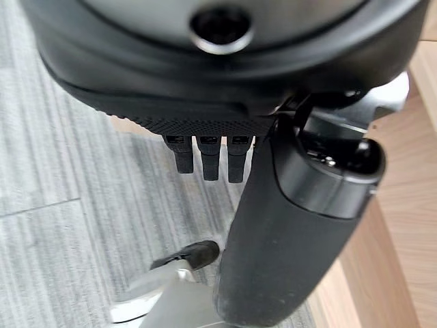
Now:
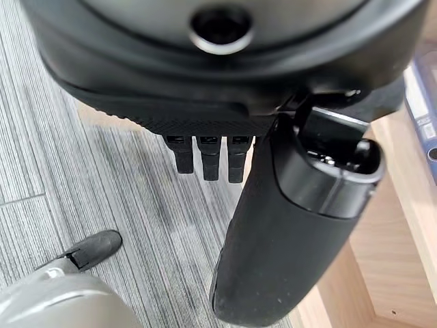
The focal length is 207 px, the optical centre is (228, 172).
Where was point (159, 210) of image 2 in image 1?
[186, 218]
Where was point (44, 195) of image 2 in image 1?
[79, 199]
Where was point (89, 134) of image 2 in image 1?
[122, 140]
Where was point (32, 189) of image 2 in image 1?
[69, 193]
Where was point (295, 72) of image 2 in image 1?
on the gripper
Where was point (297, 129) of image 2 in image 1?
on the gripper
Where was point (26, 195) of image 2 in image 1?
[64, 199]
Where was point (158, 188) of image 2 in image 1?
[186, 195]
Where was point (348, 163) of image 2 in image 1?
on the gripper
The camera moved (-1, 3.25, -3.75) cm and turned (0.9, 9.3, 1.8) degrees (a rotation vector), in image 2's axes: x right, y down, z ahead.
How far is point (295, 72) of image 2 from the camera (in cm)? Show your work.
In image 1: it moves with the camera, so can't triangulate
Depth ≈ 4.6 cm
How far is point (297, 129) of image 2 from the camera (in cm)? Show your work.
In image 1: it moves with the camera, so can't triangulate
Depth ≈ 5.7 cm
